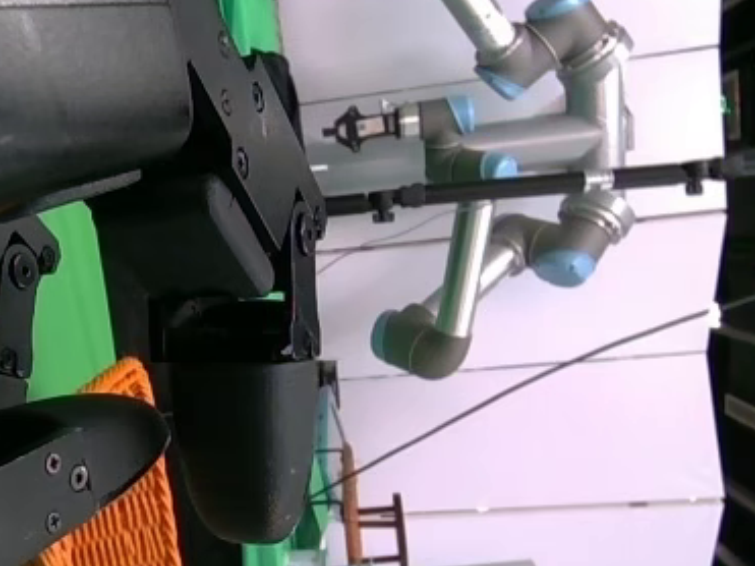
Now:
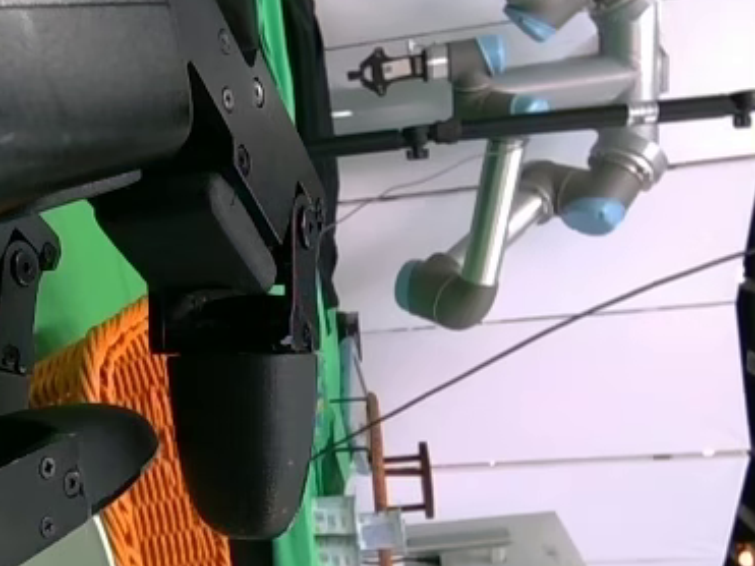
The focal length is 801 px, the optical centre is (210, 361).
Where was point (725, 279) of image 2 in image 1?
[696, 331]
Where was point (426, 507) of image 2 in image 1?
[400, 559]
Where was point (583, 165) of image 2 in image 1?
[553, 219]
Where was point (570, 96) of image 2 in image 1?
[539, 153]
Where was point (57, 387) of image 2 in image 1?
hidden
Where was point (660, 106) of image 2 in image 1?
[616, 175]
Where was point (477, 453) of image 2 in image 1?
[456, 500]
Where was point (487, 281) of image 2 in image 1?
[460, 333]
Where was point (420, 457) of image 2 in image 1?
[394, 508]
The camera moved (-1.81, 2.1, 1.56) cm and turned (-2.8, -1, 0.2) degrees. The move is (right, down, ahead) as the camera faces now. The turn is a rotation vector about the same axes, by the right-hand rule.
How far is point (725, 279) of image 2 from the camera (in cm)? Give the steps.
In image 1: (696, 331)
Lens distortion: too large to triangulate
Estimated depth ≈ 196.6 cm
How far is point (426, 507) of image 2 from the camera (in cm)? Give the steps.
In image 1: (400, 559)
Lens distortion: small
With the camera's turn undone = (400, 559) rotated by (2.8, 1, -0.2) degrees = (413, 518)
Shift in x = 413 - 426 = -13 px
Pixels from centre = 413 - 210 = 203 px
Depth = (focal length × move right - pixels from centre × move ahead) / shift = (801 × (-1.81) - 203 × 1.56) / (-13) = (-1449.81 - 316.68) / (-13) = -1766.49 / (-13) = 135.9 cm
